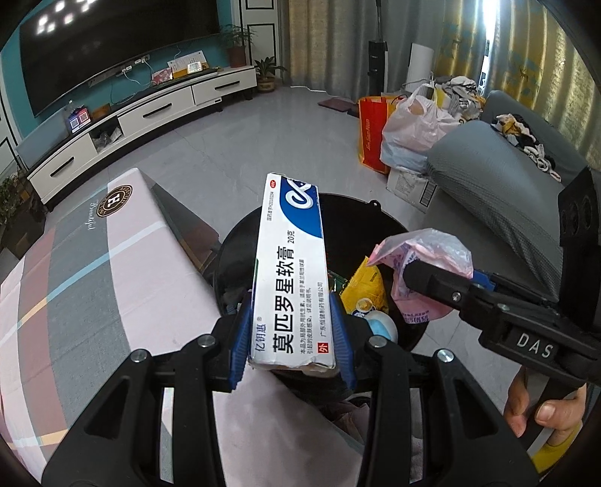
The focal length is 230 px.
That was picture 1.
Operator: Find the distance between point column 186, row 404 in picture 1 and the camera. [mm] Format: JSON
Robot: {"result_mm": 46}
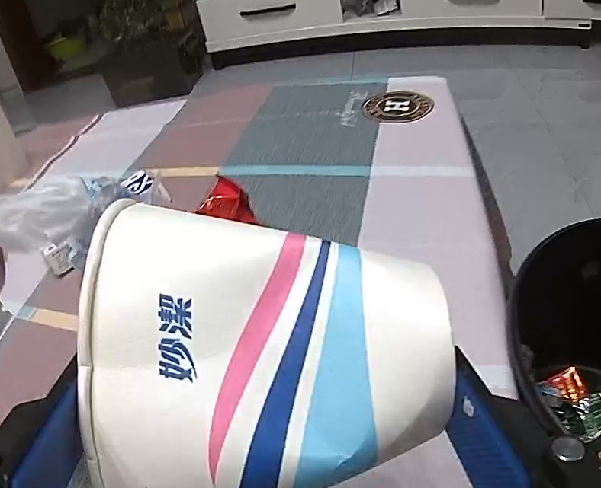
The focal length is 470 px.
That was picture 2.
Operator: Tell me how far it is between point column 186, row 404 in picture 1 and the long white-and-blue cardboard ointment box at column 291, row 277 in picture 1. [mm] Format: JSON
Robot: {"result_mm": 83}
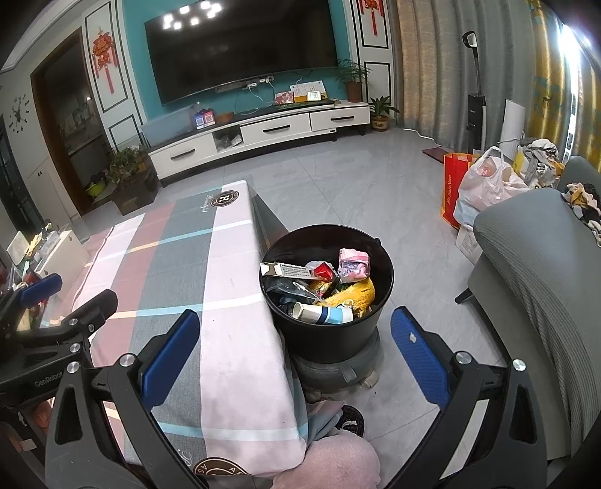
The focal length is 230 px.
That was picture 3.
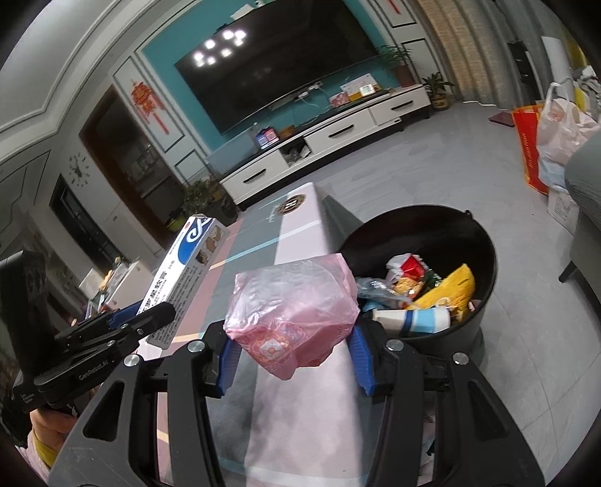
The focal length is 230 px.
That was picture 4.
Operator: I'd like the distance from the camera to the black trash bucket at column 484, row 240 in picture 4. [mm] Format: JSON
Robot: {"result_mm": 215}
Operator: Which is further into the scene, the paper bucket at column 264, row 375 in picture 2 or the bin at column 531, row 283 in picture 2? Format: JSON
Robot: {"result": "bin"}
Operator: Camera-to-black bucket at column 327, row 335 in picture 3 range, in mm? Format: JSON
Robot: {"result_mm": 312}
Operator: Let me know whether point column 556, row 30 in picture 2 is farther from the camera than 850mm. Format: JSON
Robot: {"result": true}
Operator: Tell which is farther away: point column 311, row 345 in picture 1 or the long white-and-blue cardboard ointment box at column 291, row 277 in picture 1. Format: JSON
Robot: {"result": "long white-and-blue cardboard ointment box at column 291, row 277 in picture 1"}
